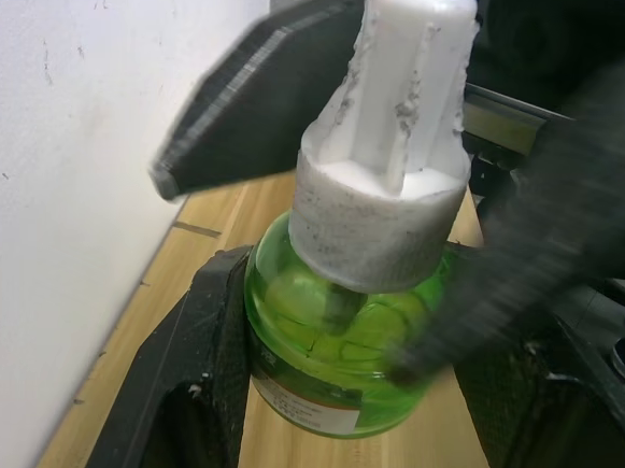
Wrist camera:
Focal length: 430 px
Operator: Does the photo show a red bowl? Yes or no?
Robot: No
Operator: Give the pixel coordinates of a liquid bottle.
Robot: (339, 338)
